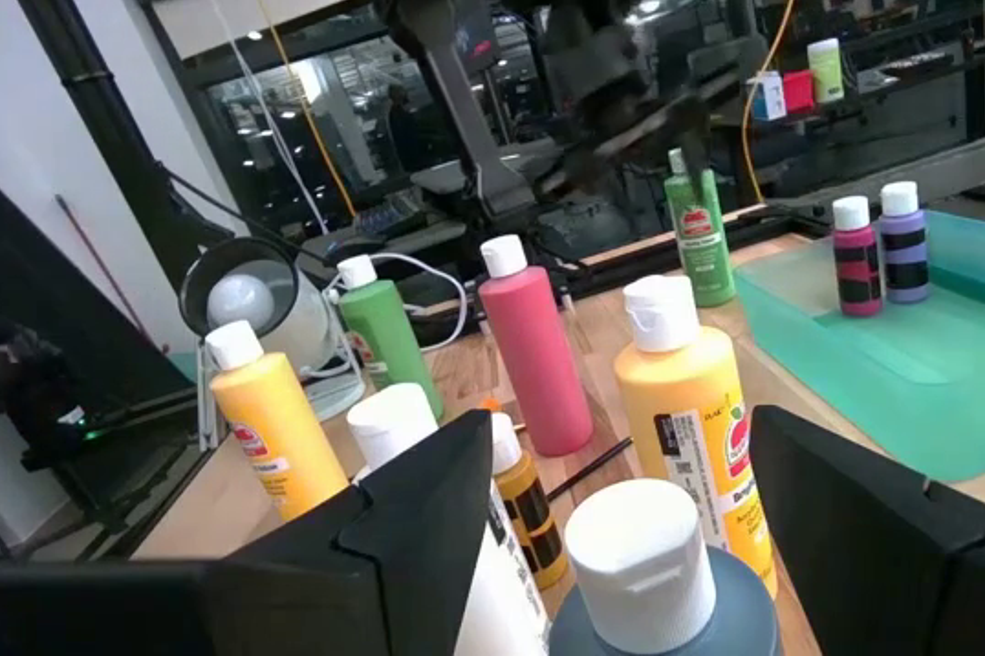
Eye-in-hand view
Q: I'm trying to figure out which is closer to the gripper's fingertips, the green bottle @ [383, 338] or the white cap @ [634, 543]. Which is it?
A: the white cap
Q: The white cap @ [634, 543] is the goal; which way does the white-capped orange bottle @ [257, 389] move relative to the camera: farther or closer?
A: closer
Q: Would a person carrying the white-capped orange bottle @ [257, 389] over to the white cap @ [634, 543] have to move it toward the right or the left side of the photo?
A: right
